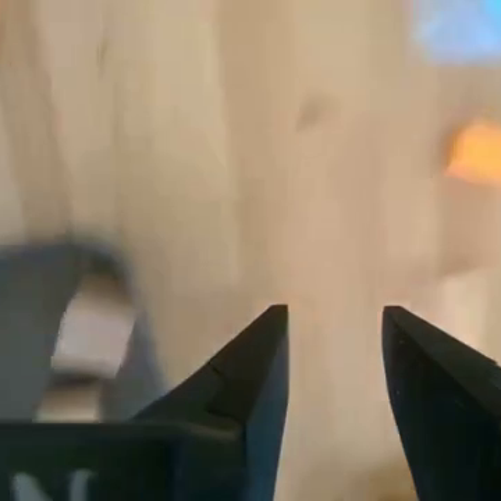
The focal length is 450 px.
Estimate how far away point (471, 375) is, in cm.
6.9
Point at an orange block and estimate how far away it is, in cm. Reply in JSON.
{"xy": [496, 152], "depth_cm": 32.3}
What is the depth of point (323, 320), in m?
0.310
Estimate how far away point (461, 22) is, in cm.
30.7
